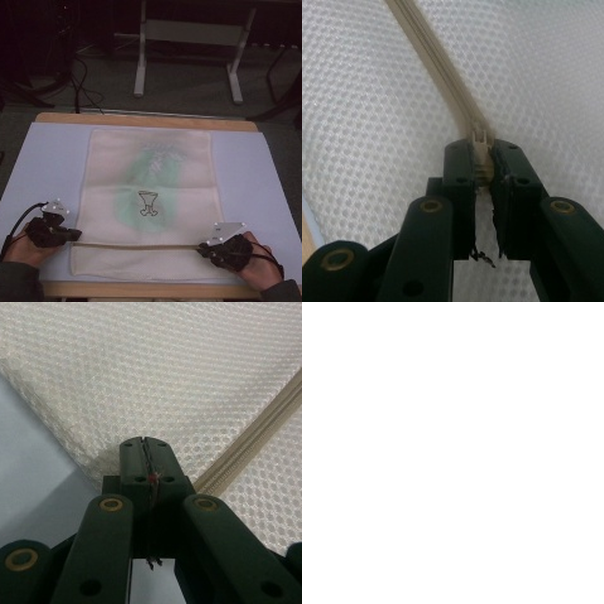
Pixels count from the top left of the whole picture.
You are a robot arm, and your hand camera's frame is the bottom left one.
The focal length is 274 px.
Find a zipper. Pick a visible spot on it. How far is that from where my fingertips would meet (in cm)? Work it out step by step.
Where the fingertips would meet: at (140, 471), depth ≈ 11.4 cm
Zipper: at (291, 383), depth ≈ 14.0 cm
Forward = object depth - fingertip depth = 14.0 - 11.4 = 2.6 cm
Right of the fingertips ≈ 8.1 cm
Down from the fingertips ≈ -4.4 cm
Distance = √(forward² + right² + down²) = √(2.6² + 8.1² + (-4.4)²) = 9.6 cm
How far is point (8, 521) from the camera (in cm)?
9.8
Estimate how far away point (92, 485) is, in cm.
10.7
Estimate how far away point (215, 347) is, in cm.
13.7
